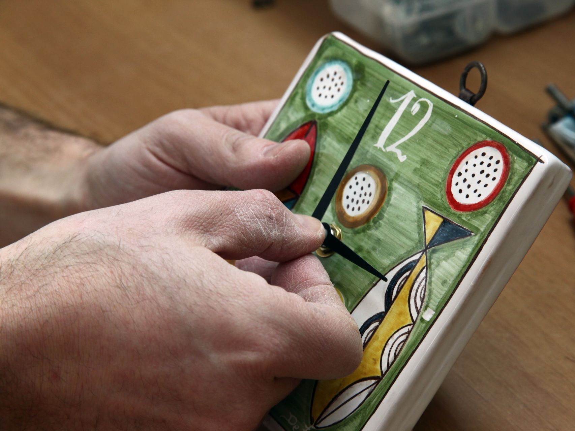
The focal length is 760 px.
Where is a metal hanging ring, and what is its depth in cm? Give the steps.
Position in the image: (468, 93)
Edge pixels: (468, 103), (477, 61)
Span in the image = √((477 - 468)² + (103 - 61)²) = 43 px
True span ≈ 1.8 cm
Distance from the camera = focal length · true span / span in the image = 760 · 1.8 / 43 = 31.8 cm
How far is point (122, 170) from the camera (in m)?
0.402
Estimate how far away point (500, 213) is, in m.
0.281
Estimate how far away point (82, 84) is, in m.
0.494
